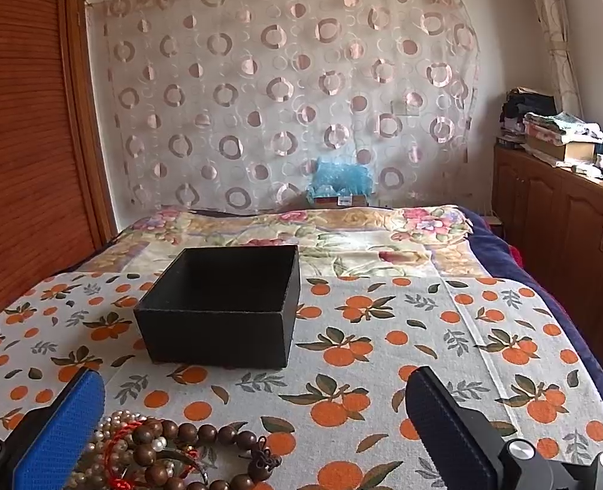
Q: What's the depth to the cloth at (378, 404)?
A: 0.25 metres
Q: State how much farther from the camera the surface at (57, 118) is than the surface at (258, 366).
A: 0.79 metres
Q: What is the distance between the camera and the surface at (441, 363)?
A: 0.28 metres
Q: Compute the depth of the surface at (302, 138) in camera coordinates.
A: 2.11 metres
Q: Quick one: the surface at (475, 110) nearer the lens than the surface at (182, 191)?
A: yes
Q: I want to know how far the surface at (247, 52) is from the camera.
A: 1.91 metres
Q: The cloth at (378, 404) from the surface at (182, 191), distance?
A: 2.20 metres
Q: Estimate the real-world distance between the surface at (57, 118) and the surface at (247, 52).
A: 1.20 metres
